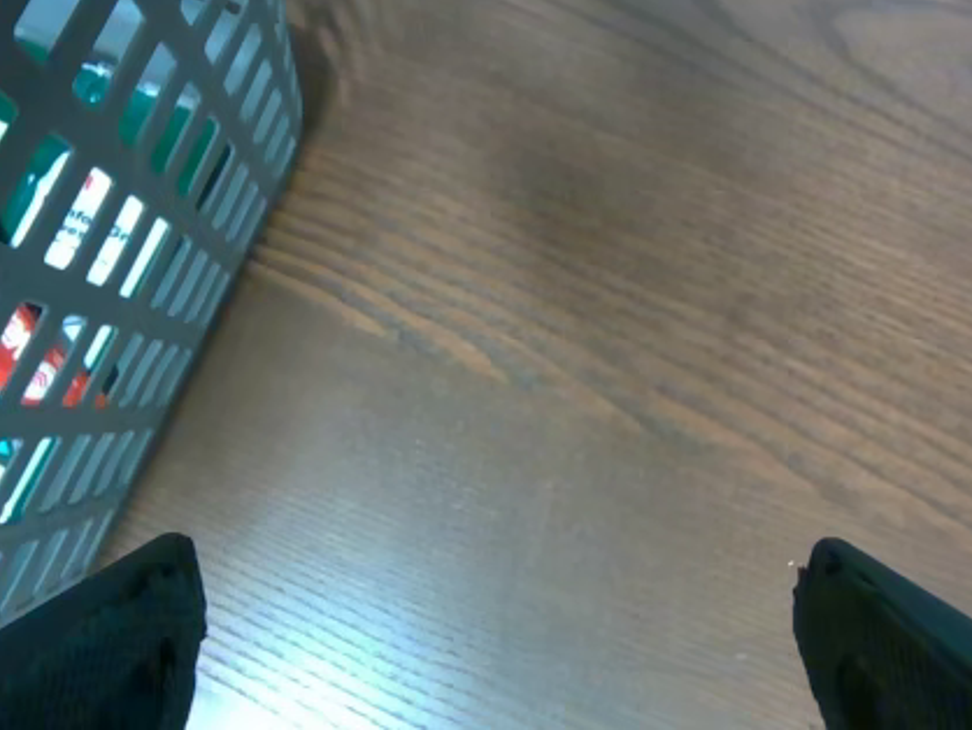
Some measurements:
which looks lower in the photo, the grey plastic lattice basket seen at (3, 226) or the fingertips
the fingertips

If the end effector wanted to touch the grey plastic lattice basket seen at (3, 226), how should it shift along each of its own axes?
left by 11.0 cm; up by 1.6 cm; forward by 8.8 cm

